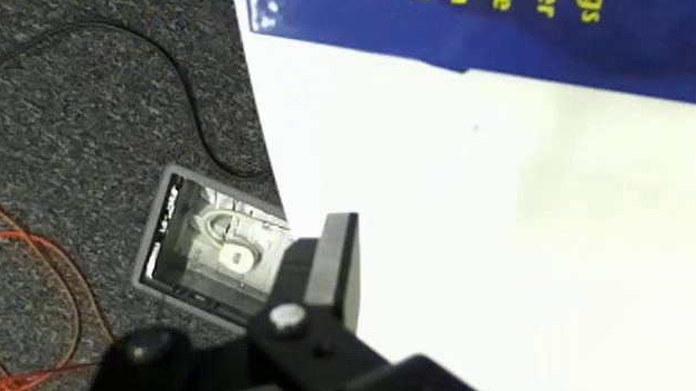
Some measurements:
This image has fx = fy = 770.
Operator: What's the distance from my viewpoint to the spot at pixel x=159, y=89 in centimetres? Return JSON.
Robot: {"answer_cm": 101.7}
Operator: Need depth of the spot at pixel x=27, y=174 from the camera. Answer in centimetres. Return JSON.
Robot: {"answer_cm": 111.3}
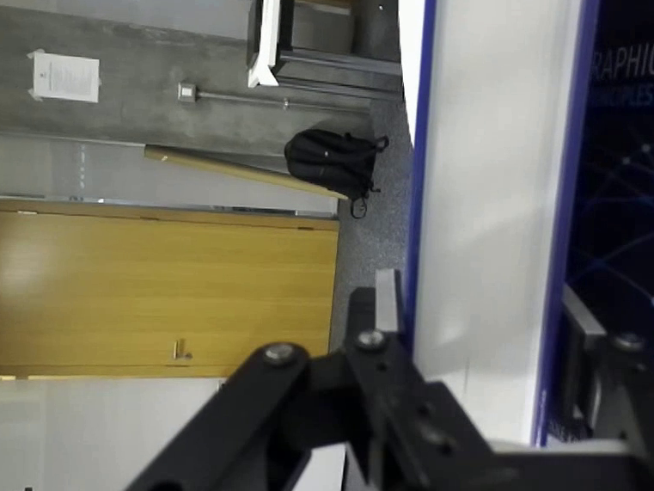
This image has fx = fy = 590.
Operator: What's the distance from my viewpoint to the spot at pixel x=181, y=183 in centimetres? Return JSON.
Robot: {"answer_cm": 361.6}
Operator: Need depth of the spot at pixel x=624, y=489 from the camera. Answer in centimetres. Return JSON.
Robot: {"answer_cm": 8.2}
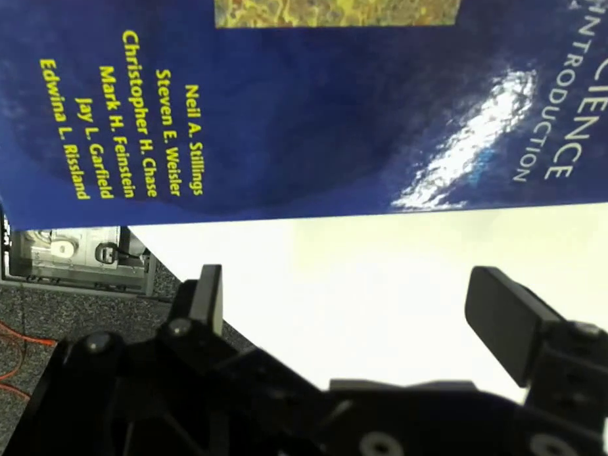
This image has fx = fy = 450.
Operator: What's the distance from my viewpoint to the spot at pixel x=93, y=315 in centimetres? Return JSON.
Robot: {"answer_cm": 100.3}
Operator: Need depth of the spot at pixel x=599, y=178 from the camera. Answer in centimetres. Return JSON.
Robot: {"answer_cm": 19.5}
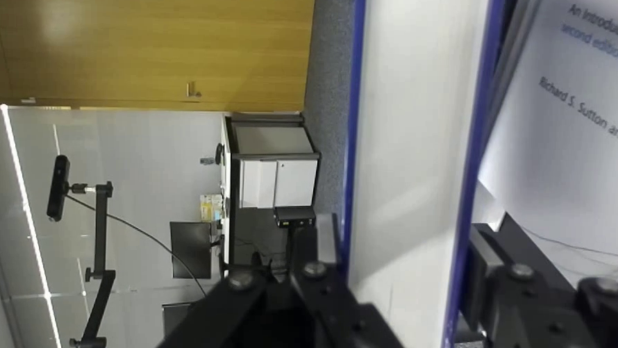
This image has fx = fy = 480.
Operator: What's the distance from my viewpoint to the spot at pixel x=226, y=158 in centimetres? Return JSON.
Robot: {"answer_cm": 369.7}
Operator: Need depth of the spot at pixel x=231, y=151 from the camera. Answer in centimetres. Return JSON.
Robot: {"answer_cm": 356.7}
